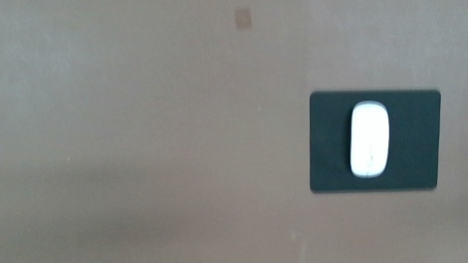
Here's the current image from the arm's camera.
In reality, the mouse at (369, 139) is 6.0 centimeters wide.
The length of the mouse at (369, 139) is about 12.2 centimeters.
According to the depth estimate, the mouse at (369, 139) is 60.4 centimeters from the camera.
